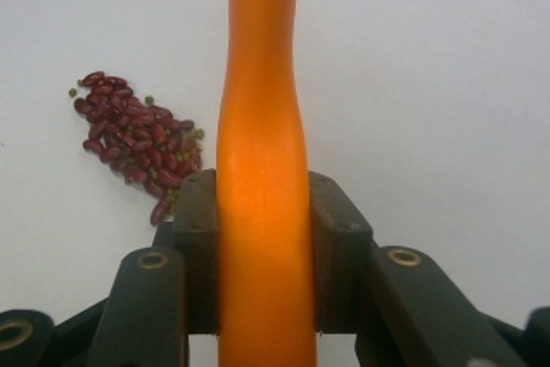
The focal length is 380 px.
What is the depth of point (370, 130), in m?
0.216
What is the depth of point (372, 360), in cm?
6.9
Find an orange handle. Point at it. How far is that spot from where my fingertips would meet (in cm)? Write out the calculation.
Where the fingertips would meet: pixel (257, 227), depth ≈ 11.2 cm
Orange handle: pixel (267, 366), depth ≈ 7.3 cm
Forward = object depth - fingertip depth = 7.3 - 11.2 = -3.9 cm
Right of the fingertips ≈ -0.1 cm
Down from the fingertips ≈ 2.5 cm
Distance = √(forward² + right² + down²) = √((-3.9)² + (-0.1)² + 2.5²) = 4.6 cm
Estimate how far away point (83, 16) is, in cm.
27.8
